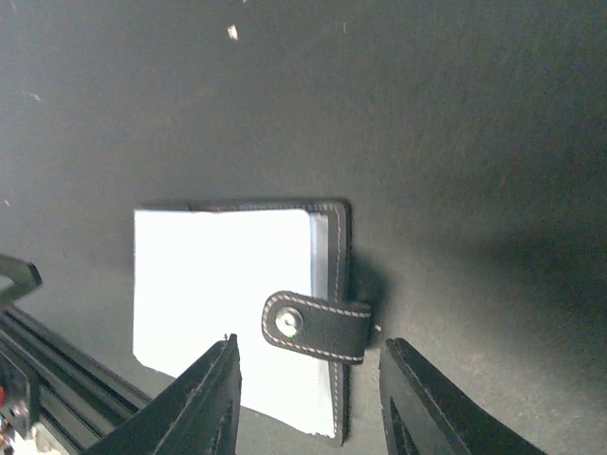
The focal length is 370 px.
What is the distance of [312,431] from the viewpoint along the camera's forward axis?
6.24 inches

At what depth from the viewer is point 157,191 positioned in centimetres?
23.5

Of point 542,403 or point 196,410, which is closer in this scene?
point 196,410

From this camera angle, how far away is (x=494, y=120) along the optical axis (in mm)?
121

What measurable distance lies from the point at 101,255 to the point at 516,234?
27.6 centimetres

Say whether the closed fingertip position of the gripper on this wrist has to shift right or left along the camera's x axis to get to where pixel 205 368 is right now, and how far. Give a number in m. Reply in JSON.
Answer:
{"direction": "left", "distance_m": 0.022}

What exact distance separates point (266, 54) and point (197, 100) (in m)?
0.054

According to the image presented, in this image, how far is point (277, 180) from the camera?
6.93 inches

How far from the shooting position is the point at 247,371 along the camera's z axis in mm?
180

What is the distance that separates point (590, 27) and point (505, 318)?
90mm

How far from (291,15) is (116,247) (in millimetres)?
198

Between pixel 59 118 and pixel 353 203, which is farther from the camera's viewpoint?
pixel 59 118

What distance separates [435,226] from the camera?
0.133 m

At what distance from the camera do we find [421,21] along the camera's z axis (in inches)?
5.25

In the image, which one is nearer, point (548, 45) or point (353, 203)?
point (548, 45)

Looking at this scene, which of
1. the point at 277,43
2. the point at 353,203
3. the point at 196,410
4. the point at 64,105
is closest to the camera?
the point at 196,410

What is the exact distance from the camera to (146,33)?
0.777 ft

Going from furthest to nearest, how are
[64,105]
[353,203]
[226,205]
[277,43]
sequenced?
1. [64,105]
2. [226,205]
3. [277,43]
4. [353,203]

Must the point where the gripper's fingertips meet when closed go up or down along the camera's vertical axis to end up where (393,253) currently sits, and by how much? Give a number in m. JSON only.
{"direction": "up", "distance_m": 0.024}

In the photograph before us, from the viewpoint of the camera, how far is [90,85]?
28.4cm

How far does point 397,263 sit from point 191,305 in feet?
0.382

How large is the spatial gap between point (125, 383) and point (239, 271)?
170 millimetres

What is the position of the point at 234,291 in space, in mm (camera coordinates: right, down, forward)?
(-32, 31, 182)

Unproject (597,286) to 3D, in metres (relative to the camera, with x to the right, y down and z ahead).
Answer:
(0.086, 0.017, 0.106)

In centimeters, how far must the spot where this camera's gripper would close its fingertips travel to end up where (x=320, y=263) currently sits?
6.2

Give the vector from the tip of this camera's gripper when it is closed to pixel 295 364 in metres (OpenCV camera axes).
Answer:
(-0.005, 0.026, 0.066)

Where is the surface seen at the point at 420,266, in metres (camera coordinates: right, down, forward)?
(0.045, 0.014, 0.137)
